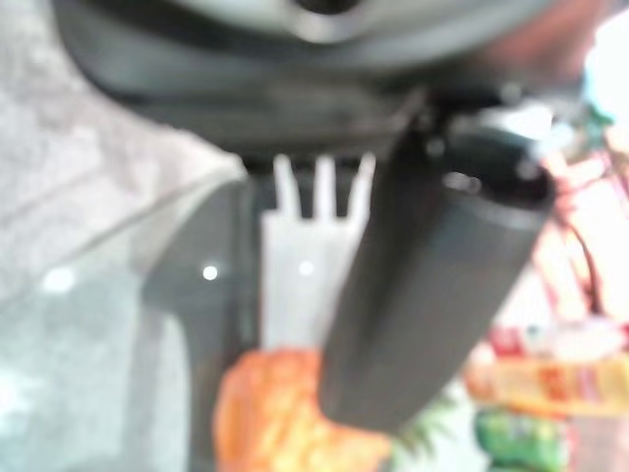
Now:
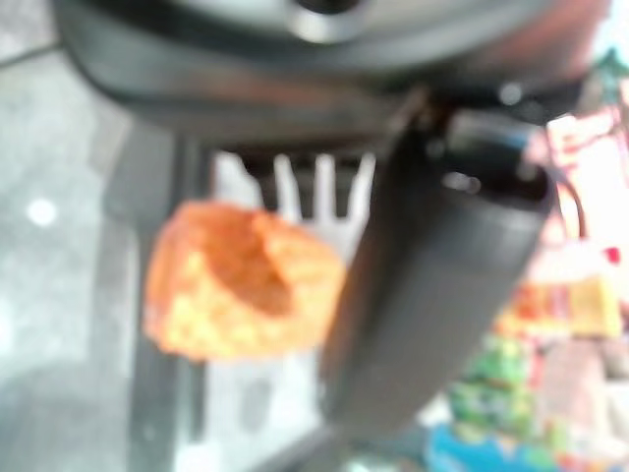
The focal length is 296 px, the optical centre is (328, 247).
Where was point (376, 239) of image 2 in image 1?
on the gripper
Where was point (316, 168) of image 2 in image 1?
on the gripper
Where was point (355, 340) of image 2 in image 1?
on the gripper
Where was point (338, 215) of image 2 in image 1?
on the gripper
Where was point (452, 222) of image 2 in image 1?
on the gripper
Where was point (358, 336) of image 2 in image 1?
on the gripper
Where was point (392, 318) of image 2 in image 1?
on the gripper
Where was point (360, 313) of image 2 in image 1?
on the gripper
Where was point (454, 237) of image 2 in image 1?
on the gripper
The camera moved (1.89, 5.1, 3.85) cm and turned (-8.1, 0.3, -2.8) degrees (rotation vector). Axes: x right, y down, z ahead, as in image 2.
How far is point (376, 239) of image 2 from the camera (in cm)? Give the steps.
Same point in image 1: it moves with the camera, so can't triangulate
Estimated depth: about 6.0 cm
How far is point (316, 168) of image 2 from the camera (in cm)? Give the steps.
Same point in image 1: it moves with the camera, so can't triangulate
Estimated depth: about 13.2 cm
